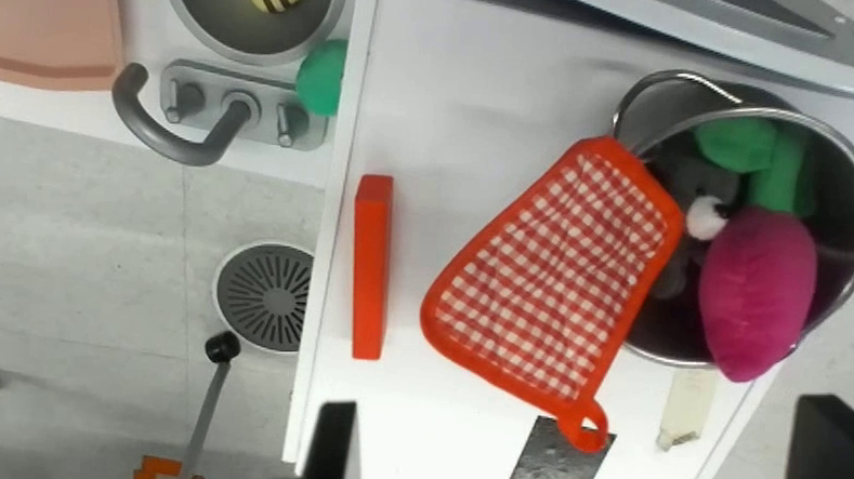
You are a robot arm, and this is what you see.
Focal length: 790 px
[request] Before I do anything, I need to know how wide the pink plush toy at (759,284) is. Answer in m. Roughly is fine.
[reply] I'd put it at 0.04 m.
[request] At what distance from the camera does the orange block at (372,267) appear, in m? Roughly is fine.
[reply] I'd estimate 0.38 m.
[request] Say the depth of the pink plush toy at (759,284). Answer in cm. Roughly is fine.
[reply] Approximately 32 cm.
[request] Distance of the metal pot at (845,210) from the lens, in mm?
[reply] It's about 335 mm away.
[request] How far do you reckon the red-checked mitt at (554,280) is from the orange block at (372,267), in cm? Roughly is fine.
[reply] Around 9 cm, point to point.
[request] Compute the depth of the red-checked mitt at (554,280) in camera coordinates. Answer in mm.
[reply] 331 mm or so.
